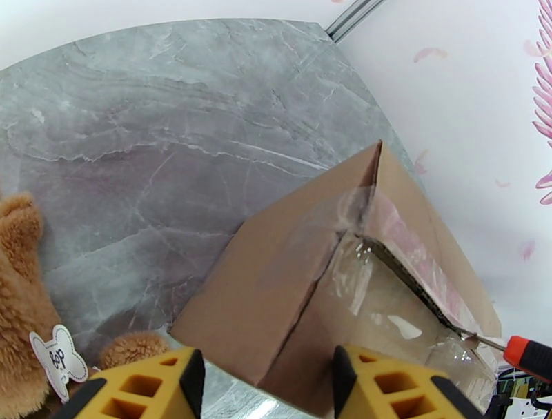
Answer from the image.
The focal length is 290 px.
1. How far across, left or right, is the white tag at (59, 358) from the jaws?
Probably 11.3 centimetres to the left.
